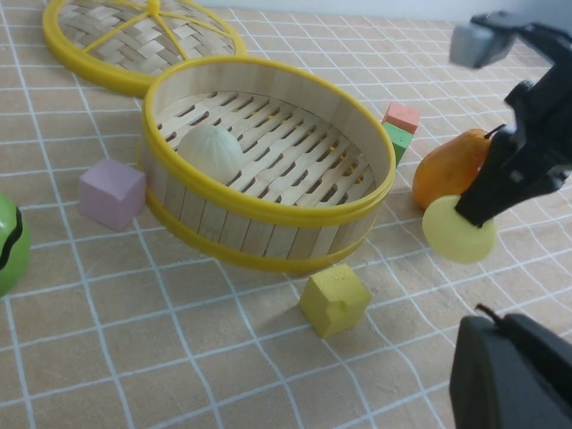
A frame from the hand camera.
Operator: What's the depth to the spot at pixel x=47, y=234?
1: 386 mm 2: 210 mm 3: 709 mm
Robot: 1: 386 mm
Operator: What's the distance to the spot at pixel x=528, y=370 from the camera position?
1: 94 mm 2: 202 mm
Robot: 1: 94 mm
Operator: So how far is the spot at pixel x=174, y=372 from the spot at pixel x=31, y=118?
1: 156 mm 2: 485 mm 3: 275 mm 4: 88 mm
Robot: 3: 275 mm
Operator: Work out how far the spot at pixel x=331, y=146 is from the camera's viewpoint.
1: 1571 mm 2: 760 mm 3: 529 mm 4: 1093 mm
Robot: 3: 529 mm
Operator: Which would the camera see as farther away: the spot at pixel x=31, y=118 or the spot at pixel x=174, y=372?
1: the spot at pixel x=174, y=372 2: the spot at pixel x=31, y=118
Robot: 2: the spot at pixel x=31, y=118
